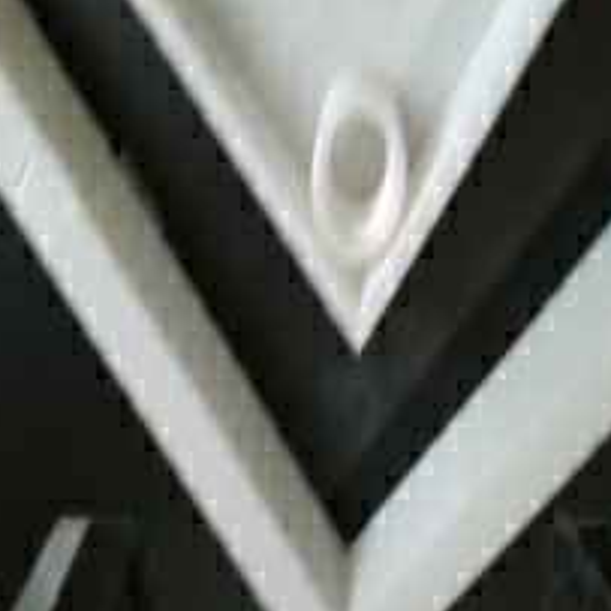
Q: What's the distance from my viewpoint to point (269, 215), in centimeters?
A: approximately 19.7 cm
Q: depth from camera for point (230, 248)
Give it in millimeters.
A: approximately 202 mm
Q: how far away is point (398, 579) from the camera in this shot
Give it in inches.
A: approximately 7.9 in
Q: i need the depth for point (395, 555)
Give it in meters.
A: approximately 0.206 m
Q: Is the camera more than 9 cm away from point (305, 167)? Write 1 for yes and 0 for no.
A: 1
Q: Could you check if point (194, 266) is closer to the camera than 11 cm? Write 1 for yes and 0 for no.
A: 0
